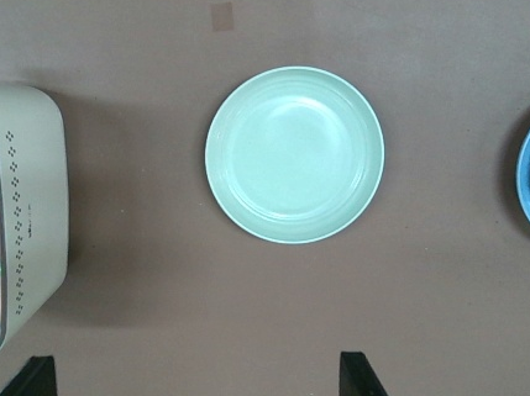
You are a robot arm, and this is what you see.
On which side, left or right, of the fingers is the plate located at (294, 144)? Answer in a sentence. The side of the gripper that the plate located at (294, 144) is on is the right.
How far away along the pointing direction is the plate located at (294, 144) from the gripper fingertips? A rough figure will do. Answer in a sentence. Ignoring sideways offset, the plate located at (294, 144) is ahead of the fingertips along the gripper's pointing direction by 0.39 m.
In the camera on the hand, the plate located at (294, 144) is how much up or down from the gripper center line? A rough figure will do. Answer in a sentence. In the gripper's frame, the plate located at (294, 144) sits relative to its pointing line, up or down, at 0.07 m up.
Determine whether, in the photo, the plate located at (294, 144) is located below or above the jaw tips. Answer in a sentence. In the photo, the plate located at (294, 144) is above the jaw tips.
